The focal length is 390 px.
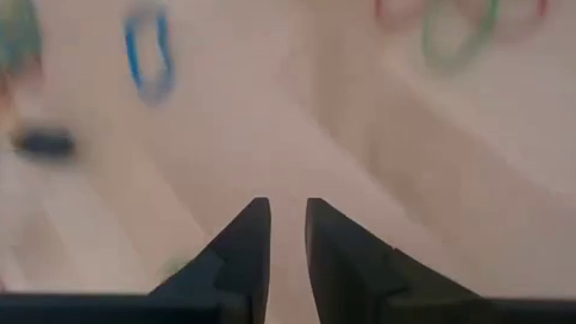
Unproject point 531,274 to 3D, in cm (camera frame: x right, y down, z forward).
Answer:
(10.7, 5.0, 18.3)

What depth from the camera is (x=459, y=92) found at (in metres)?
0.204

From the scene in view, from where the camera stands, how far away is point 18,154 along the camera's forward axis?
30.1 centimetres

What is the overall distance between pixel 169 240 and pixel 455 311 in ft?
0.734

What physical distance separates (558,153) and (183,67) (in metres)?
0.217

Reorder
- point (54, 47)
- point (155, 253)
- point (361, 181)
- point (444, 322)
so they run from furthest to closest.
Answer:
point (54, 47) → point (155, 253) → point (361, 181) → point (444, 322)

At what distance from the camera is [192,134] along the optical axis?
9.85 inches

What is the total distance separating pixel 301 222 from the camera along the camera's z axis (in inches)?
8.61

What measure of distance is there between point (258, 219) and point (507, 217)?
5.81 inches

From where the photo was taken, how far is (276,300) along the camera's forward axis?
21.6cm

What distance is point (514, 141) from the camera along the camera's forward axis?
19.3cm

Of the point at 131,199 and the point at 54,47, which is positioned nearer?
the point at 131,199

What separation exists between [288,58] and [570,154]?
149 millimetres

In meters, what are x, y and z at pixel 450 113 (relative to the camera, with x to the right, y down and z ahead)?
(0.081, -0.025, 0.204)

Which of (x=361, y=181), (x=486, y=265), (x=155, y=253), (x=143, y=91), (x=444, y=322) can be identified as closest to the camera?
(x=444, y=322)

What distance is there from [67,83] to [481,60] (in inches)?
11.47

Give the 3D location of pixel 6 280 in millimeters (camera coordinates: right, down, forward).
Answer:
(-220, 93, 283)

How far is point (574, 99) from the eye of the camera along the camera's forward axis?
188 millimetres

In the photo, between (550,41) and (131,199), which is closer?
(550,41)

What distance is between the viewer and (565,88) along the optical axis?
190mm

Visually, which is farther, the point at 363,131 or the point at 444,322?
the point at 363,131

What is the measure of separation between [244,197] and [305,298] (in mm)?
66

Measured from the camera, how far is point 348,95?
222 millimetres
